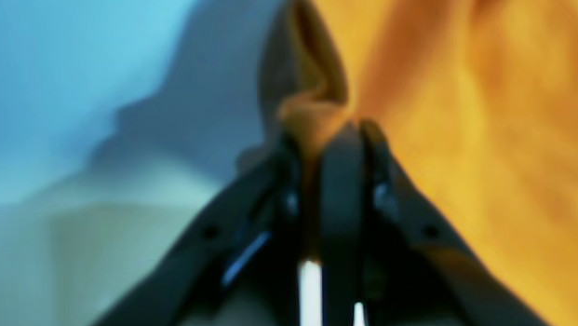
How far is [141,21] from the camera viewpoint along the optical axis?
0.488 ft

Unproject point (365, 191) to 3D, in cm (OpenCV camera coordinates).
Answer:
(1.5, 0.6, 9.7)

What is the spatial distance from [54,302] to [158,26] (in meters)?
0.09

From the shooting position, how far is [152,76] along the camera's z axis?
151 mm

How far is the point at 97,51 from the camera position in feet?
0.48

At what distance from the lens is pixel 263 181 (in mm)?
98

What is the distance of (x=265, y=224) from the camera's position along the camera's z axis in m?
0.09

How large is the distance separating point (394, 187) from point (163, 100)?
0.280 ft

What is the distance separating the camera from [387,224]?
0.09 meters

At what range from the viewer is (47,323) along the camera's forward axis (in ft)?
0.49

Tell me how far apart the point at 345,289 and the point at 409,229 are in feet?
0.07

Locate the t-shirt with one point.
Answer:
(558, 124)

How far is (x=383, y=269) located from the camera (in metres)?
0.09

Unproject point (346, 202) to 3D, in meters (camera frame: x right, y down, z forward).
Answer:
(0.011, 0.008, 0.095)

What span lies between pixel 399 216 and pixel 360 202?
0.01 meters
